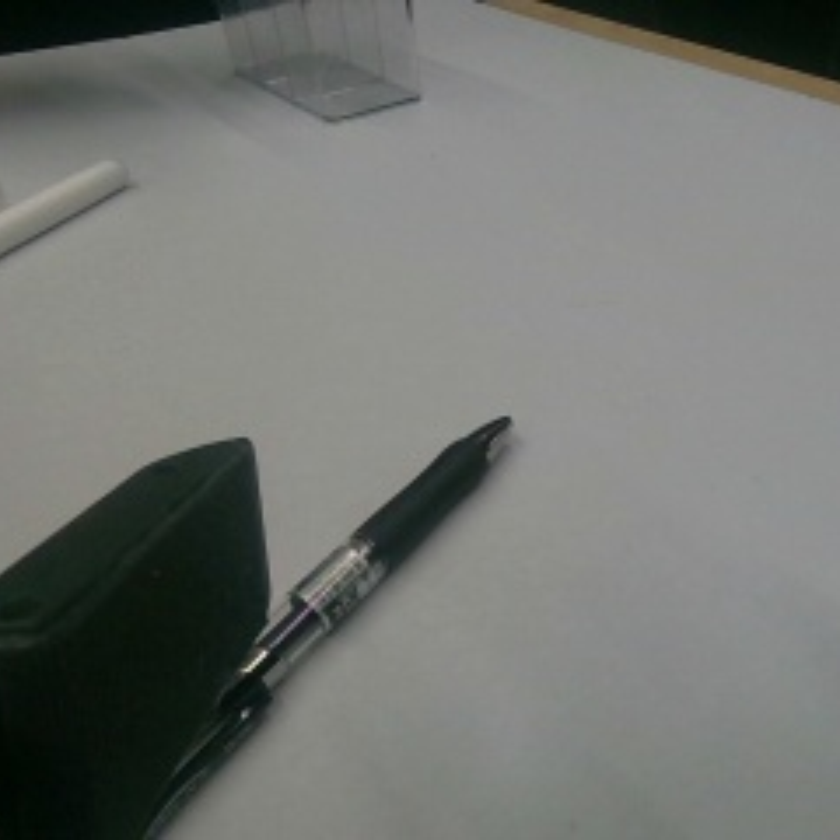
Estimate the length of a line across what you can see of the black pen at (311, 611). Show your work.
True size ≈ 1.2 cm
Edge pixels: (290, 591), (331, 629)
Size in pixels = √((331 − 290)² + (629 − 591)²) = 56 px
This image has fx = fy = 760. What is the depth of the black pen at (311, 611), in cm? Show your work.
Depth = focal length × true size ÷ size in pixels = 760 × 1.2 ÷ 56 = 16.3 cm
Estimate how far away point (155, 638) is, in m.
0.064
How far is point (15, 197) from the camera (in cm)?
33.3
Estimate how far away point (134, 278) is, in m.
0.277
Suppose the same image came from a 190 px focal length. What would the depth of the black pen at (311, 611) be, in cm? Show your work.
Depth = focal length × true size ÷ size in pixels = 190 × 1.2 ÷ 56 = 4.1 cm
